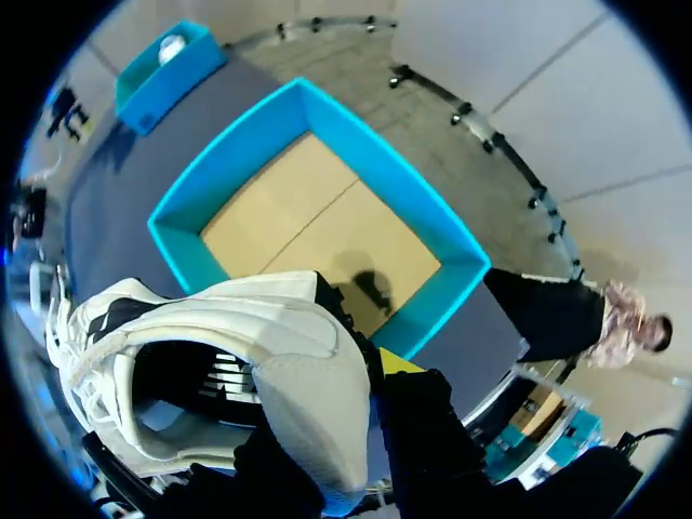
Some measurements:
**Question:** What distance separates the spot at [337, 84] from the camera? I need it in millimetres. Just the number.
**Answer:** 1173

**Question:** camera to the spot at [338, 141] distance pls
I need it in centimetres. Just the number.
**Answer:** 32.0

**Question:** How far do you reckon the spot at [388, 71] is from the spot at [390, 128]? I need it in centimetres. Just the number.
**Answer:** 57.0

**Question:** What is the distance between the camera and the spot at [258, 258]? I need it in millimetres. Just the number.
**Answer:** 359

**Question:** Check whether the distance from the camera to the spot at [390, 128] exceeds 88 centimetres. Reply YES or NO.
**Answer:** YES

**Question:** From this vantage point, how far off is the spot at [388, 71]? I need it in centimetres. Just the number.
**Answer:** 120.8

